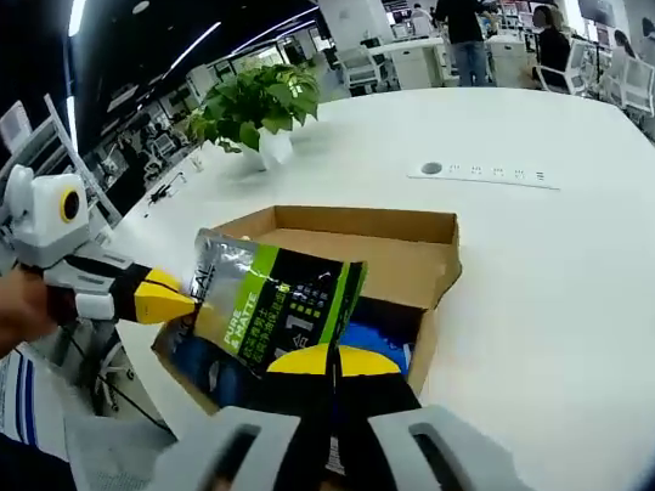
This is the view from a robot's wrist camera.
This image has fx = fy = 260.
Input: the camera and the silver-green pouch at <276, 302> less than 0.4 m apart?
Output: yes
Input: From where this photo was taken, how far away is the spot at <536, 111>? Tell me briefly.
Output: Somewhere near 0.46 m.
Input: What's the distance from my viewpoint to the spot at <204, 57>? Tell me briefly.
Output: The spot at <204, 57> sits about 4.65 m away.
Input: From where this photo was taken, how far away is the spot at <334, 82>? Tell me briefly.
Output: Approximately 4.00 m.
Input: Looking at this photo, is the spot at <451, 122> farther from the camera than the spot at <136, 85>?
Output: no
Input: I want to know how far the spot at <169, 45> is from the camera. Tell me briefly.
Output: Roughly 3.49 m.
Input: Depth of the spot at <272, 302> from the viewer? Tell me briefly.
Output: 0.15 m from the camera.
